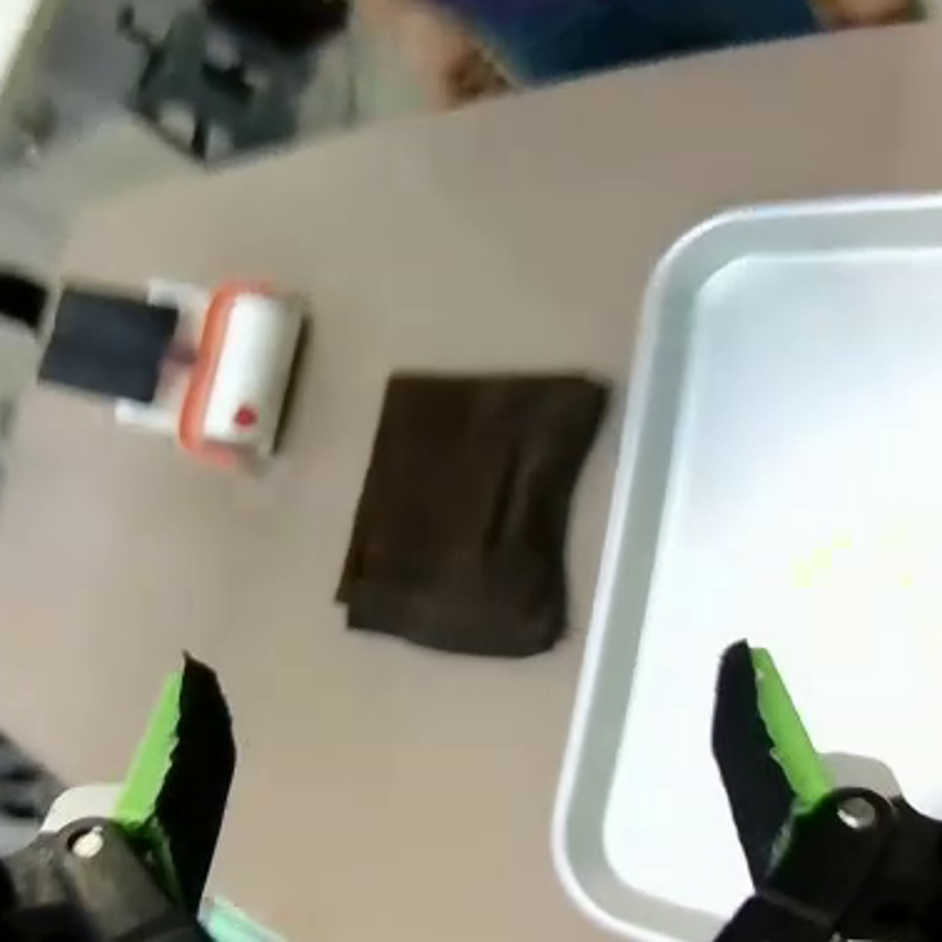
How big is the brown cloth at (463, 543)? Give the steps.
Real size ≈ 15.9 cm
Edges: (444, 648), (494, 376)
Size in pixels = √((494 − 444)² + (648 − 376)²) = 277 px
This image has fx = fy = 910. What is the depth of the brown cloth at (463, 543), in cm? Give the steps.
Distance = focal length × real size ÷ size in pixels = 910 × 15.9 ÷ 277 = 52.2 cm
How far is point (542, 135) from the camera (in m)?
0.568
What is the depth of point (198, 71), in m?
2.049
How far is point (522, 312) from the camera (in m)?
0.540
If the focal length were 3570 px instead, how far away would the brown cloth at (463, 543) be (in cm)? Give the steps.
Distance = focal length × real size ÷ size in pixels = 3570 × 15.9 ÷ 277 = 204.9 cm
